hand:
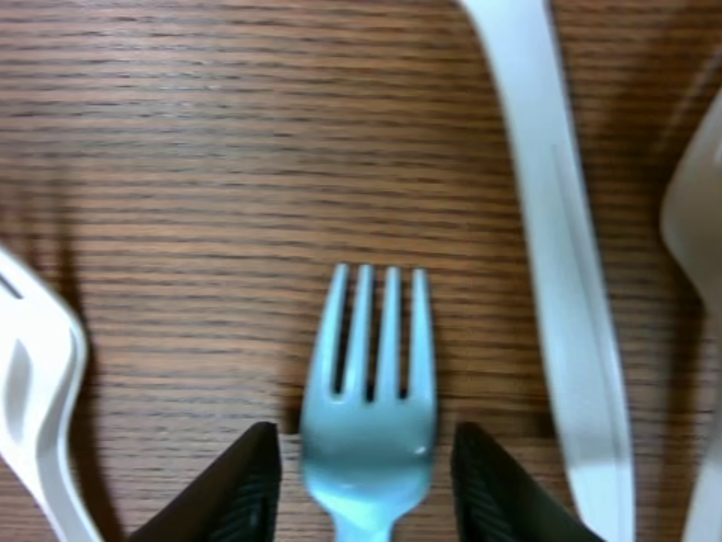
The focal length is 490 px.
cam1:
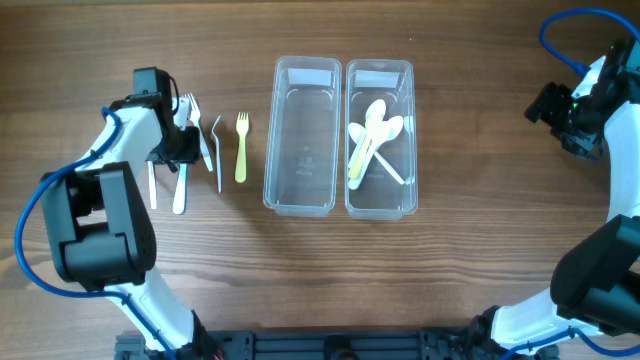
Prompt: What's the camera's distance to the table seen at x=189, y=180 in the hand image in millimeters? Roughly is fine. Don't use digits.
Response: Ninety millimetres.

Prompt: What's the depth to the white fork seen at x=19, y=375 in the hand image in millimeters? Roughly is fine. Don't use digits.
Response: Ninety-nine millimetres.

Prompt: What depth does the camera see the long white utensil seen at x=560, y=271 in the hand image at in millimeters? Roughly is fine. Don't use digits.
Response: Eighty-three millimetres.

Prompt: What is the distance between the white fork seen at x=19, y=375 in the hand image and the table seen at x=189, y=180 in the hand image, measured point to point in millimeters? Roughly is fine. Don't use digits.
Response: Fifty-four millimetres.

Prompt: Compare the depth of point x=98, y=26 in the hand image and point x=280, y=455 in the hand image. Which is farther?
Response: Point x=280, y=455 in the hand image.

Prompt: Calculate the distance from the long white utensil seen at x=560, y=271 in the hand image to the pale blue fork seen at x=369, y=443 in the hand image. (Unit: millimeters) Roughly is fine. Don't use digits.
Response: Forty-seven millimetres.

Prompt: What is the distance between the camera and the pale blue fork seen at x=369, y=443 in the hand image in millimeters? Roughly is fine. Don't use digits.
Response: Ninety-two millimetres.

